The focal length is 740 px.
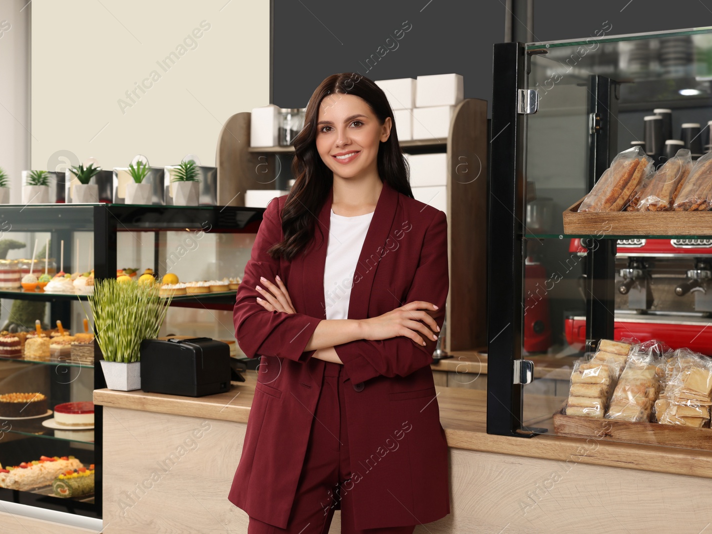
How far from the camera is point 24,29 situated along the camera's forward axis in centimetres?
561

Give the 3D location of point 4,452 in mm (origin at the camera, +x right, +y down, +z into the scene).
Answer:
(-1402, 739, 2967)

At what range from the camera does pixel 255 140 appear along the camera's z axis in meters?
4.46

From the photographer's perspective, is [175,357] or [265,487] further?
[175,357]

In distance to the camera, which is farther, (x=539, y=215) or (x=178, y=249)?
(x=178, y=249)

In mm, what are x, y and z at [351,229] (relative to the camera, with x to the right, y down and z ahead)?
(-10, -90, 1796)

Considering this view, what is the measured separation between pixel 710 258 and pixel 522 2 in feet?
6.70

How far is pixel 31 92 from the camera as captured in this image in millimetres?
5602

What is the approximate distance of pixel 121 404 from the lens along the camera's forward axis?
2.29 metres

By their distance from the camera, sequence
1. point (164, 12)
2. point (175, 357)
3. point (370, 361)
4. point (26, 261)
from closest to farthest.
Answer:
point (370, 361), point (175, 357), point (26, 261), point (164, 12)

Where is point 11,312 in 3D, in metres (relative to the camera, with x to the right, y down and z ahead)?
(-1.39, 0.18, 3.00)

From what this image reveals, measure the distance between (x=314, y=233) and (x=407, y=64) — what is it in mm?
2824

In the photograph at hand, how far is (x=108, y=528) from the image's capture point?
2351 millimetres

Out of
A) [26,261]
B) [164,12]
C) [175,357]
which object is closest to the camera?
[175,357]

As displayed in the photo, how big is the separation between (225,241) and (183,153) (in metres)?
1.97

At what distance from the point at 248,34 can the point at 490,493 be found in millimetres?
3848

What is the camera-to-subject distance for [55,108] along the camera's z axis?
5.51 m

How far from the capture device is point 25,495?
270 cm

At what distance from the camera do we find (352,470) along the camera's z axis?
165 centimetres

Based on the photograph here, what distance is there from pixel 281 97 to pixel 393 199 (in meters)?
3.17

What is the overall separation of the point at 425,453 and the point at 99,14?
4.77m

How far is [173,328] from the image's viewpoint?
3.05 metres
